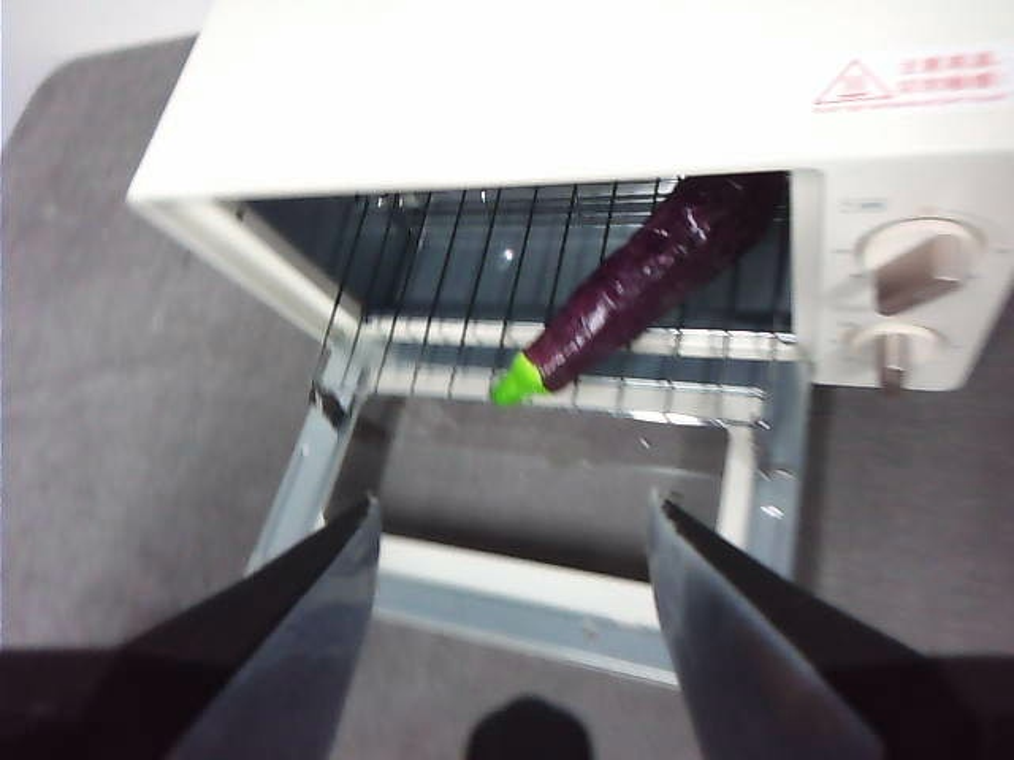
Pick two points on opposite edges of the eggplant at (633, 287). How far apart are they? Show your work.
Physical size ≈ 3.7 cm
Edge pixels: (605, 259), (661, 315)
Size in the image = √((661 − 605)² + (315 − 259)²) = 79 px
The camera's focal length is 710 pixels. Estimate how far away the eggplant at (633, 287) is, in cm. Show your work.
Depth = focal length × physical size / size in the image = 710 × 3.7 / 79 = 33.3 cm
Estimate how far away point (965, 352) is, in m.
0.310
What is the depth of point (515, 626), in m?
0.350
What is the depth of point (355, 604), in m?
0.113
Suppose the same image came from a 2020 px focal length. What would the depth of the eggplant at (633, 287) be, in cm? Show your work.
Depth = focal length × physical size / size in the image = 2020 × 3.7 / 79 = 94.6 cm
